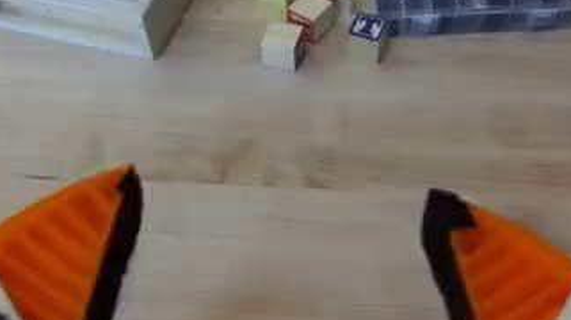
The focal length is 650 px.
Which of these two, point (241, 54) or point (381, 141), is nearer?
point (381, 141)

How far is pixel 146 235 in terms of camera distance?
1.614 feet

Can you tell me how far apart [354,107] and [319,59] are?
0.204 feet

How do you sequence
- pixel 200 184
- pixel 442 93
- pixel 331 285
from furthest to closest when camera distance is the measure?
pixel 442 93 → pixel 200 184 → pixel 331 285

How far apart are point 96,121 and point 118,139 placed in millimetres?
29

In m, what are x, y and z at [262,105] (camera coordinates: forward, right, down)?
(0.558, -0.020, -0.047)

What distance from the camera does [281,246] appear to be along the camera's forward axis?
0.483 m

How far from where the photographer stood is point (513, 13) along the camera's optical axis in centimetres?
57.0

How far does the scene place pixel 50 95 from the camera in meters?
0.573

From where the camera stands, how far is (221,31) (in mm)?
608

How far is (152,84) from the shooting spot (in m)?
0.575

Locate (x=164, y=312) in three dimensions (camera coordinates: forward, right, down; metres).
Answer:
(0.458, -0.085, 0.107)

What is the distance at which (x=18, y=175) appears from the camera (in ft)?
1.727

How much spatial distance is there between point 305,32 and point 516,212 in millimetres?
233

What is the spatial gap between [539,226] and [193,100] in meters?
0.297

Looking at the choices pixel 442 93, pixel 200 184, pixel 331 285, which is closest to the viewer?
pixel 331 285

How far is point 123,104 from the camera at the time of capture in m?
0.563

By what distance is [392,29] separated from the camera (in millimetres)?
581

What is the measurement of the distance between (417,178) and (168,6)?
0.893 ft

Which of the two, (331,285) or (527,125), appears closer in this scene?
(331,285)

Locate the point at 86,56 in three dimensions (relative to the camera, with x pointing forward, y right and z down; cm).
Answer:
(59.8, -18.4, -9.6)

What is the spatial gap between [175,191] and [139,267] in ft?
0.223

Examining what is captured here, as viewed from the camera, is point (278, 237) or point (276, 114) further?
point (276, 114)
